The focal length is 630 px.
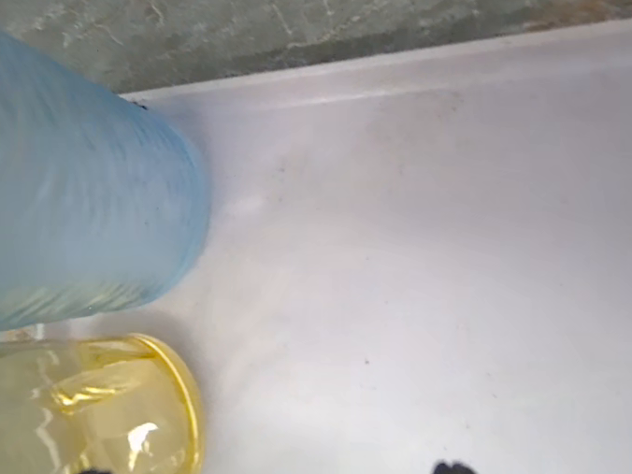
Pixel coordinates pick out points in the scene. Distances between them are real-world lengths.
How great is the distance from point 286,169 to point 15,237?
0.100 meters

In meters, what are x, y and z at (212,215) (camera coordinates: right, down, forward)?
(-0.038, -0.008, 0.223)

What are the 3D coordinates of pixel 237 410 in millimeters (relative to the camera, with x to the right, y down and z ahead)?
(-27, 53, 221)

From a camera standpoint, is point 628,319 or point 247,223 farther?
point 247,223

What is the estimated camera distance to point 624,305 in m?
0.178

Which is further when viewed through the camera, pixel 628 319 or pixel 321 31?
pixel 321 31

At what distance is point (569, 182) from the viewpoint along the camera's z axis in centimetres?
18.2

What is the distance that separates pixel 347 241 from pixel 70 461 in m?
0.098

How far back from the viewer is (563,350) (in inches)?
7.25

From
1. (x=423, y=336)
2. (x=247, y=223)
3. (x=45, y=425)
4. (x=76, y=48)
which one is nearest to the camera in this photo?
(x=45, y=425)

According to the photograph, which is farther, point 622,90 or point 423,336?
point 423,336

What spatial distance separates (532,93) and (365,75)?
0.050 meters

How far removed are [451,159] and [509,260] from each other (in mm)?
32

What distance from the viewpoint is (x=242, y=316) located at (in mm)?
220

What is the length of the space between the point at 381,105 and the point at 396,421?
9.1 centimetres

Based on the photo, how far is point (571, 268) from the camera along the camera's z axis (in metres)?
0.183

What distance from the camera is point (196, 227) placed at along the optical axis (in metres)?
0.211

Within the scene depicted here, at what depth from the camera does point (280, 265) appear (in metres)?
0.214

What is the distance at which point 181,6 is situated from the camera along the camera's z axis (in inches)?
9.09

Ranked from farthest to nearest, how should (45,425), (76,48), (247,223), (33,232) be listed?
(76,48) → (247,223) → (45,425) → (33,232)

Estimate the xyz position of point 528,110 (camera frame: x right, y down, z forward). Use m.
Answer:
(0.061, -0.035, 0.184)

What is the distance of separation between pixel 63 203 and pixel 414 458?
0.406 ft

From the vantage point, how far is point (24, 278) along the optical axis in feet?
0.460
